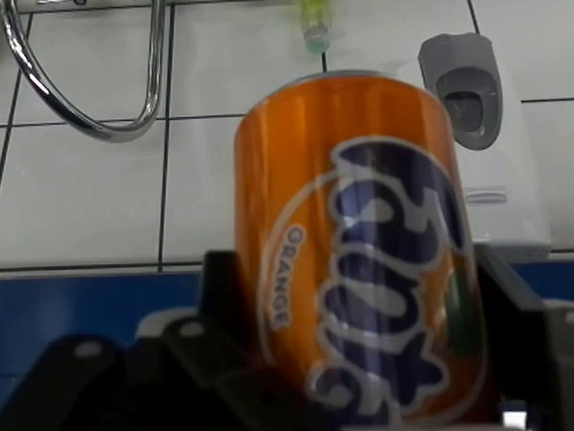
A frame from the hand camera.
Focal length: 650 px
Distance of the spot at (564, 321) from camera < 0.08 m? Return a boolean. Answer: false
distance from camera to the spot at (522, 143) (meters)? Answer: approx. 0.700 m
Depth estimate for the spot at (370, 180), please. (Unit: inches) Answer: approx. 5.5 in
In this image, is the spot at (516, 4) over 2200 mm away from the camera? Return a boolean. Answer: false
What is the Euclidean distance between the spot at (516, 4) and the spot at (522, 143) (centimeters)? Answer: approx. 31.3 cm
